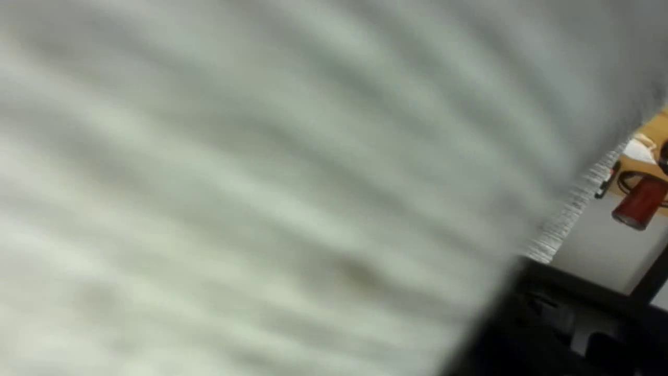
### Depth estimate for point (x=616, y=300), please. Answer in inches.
4 in.

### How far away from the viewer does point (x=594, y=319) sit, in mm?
101 mm.

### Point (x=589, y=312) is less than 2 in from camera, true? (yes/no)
No.

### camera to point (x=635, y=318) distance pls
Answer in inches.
4 in.

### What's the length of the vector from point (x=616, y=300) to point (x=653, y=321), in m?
0.01 m.

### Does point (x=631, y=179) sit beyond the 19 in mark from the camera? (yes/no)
Yes.

